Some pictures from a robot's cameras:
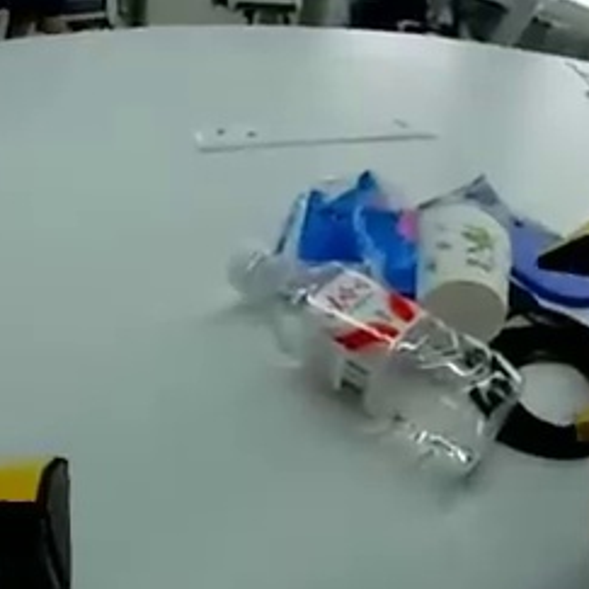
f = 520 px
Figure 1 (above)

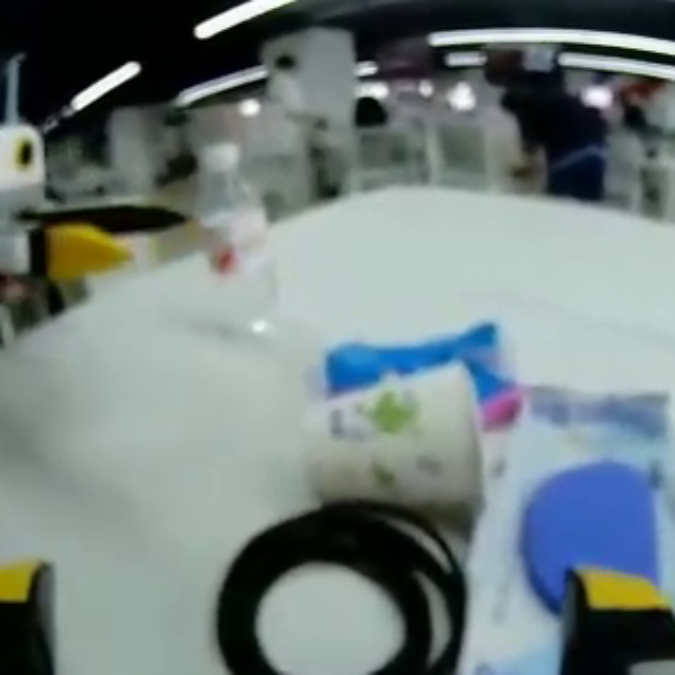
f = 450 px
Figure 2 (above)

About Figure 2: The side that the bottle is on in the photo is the left.
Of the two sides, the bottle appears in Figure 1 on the right.
